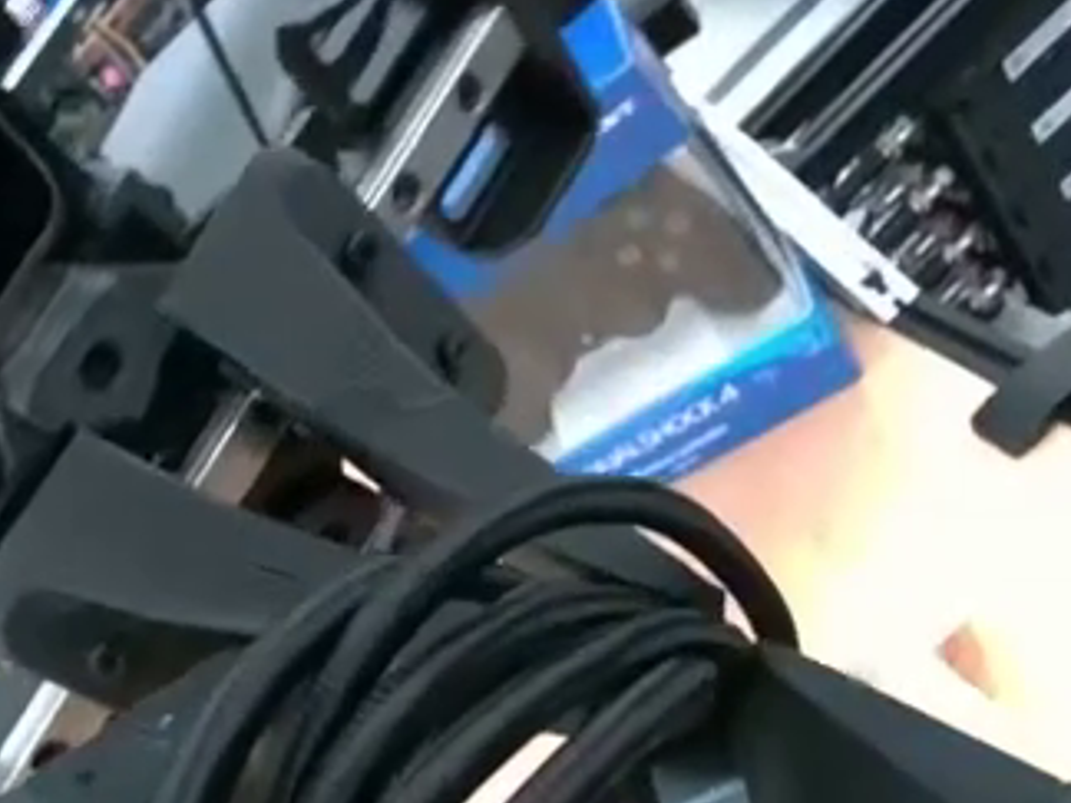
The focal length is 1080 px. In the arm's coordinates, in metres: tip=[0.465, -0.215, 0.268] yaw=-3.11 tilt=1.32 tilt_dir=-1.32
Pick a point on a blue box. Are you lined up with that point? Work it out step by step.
Blue box: at (656, 239)
Spot straight below the gripper: (504, 712)
Error right in the picture ≈ 0.002 m
Error up in the picture ≈ 0.336 m
Picture right, in the arm's axes = (cos(yaw), sin(yaw)) = (cos(-3.11), sin(-3.11)) = (-1.000, -0.032)
Picture up, in the arm's axes = (-sin(yaw), cos(yaw)) = (0.032, -1.000)
Move = error right × picture right + error up × picture up = 0.002 × (-1.000, -0.032) + 0.336 × (0.032, -1.000) = (0.009, -0.336) m
New position = tip + move = (0.465, -0.215) + (0.009, -0.336) = (0.474, -0.551) m
Length of the move = √(0.009² + (-0.336)²) = 0.336 m
Lined up (within 0.02 m)? 0.336 ≥ 0.02, so no
